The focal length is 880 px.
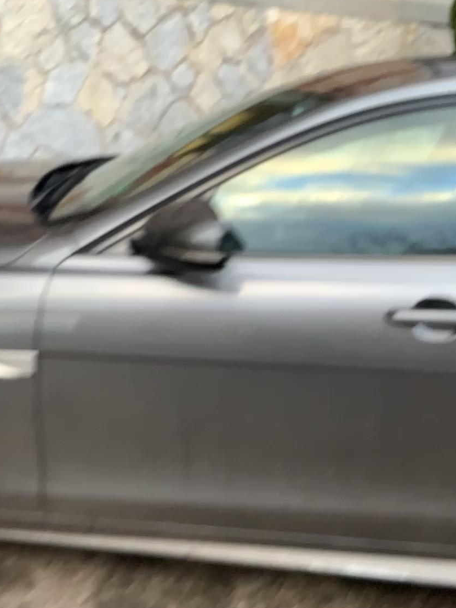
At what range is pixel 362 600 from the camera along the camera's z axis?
234 centimetres

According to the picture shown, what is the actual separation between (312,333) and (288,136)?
0.48 metres

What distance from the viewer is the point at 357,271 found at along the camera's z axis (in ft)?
6.53

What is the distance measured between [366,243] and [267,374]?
1.22 feet

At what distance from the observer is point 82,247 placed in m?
2.08

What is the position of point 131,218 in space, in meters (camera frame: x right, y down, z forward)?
(-0.22, -0.19, 1.98)

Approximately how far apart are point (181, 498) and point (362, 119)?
3.29 ft

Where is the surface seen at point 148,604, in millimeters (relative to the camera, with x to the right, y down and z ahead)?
(-205, 775, 2273)

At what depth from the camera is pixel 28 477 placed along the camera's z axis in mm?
2155

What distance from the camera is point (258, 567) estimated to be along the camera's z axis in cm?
237

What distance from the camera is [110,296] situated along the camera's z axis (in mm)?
2030

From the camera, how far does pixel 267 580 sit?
2.41 m

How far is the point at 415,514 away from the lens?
2090mm

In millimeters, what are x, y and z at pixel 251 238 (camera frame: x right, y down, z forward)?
(52, -148, 2012)

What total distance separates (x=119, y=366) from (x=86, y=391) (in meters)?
0.10

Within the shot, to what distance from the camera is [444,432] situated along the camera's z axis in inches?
78.7
